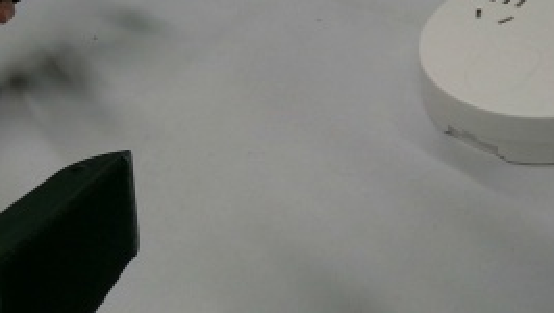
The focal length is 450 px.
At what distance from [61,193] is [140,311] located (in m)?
0.14

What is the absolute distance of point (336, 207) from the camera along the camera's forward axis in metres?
0.20

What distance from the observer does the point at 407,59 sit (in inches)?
9.70

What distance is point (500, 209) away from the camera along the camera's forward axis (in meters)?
0.17

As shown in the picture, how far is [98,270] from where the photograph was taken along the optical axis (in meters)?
0.08

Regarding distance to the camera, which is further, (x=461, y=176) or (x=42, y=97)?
(x=42, y=97)

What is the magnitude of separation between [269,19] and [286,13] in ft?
0.04

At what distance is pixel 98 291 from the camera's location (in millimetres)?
80

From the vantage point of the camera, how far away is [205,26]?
1.136 feet

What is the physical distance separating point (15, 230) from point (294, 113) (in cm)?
19.1

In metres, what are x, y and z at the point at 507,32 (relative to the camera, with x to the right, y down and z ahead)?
(0.102, -0.055, 0.192)

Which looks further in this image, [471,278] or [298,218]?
[298,218]

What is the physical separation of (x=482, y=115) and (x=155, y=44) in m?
0.26

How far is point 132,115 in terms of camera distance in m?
0.30

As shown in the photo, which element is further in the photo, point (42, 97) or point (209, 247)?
point (42, 97)

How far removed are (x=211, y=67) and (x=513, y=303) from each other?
227mm

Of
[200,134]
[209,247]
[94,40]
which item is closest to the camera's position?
[209,247]

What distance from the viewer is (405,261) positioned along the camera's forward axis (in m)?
0.17

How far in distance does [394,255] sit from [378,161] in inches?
1.89

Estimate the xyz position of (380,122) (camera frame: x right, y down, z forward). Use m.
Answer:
(0.052, -0.017, 0.224)

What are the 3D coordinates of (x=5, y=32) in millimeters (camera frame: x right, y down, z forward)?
(-274, -126, 467)

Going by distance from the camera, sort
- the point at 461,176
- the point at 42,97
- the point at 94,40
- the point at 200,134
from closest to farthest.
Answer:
the point at 461,176, the point at 200,134, the point at 42,97, the point at 94,40

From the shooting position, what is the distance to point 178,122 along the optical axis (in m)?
0.28
